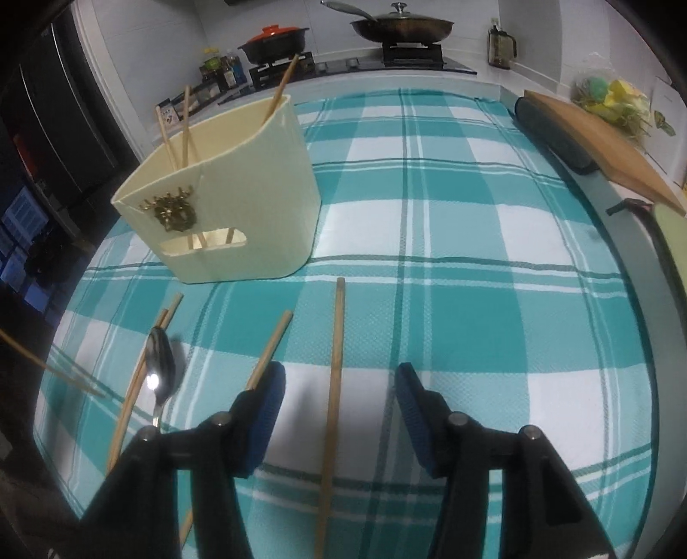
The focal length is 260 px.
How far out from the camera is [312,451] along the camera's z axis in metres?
0.149

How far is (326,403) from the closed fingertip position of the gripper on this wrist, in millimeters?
50

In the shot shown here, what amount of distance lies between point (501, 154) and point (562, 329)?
272 mm

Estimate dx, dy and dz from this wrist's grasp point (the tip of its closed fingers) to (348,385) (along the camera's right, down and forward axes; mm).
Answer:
(6, 22, 41)

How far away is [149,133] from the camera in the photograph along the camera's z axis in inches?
22.99

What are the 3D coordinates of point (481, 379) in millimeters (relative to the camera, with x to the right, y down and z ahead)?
(96, 54, 152)

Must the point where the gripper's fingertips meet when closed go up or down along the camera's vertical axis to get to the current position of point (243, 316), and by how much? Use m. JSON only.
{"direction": "up", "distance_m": 0.020}

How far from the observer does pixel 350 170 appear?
30.7 centimetres

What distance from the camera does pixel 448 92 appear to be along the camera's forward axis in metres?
0.429

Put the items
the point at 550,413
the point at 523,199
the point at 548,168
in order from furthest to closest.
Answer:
1. the point at 548,168
2. the point at 523,199
3. the point at 550,413

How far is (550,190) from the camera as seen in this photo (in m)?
0.235

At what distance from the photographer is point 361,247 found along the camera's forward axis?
23.2 cm

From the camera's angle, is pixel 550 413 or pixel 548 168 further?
pixel 548 168

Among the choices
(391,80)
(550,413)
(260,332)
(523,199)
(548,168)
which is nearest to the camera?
(550,413)

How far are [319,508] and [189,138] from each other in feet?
1.171

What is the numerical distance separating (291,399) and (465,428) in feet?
0.424

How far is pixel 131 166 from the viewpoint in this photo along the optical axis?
24.20 inches

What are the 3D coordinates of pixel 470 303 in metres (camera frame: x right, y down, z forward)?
(0.100, 0.005, 0.182)

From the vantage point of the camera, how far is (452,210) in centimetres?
23.8

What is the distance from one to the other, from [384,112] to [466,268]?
0.398 metres

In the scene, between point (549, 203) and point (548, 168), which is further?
point (548, 168)

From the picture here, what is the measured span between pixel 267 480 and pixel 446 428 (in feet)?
0.440

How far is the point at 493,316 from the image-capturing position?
173 millimetres

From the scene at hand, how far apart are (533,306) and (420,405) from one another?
0.154m

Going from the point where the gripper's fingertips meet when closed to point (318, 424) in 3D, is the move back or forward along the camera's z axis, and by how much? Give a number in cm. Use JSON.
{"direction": "forward", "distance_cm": 2.9}

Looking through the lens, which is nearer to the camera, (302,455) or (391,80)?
(302,455)

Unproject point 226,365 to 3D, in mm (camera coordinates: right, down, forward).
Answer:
(-90, 55, 193)
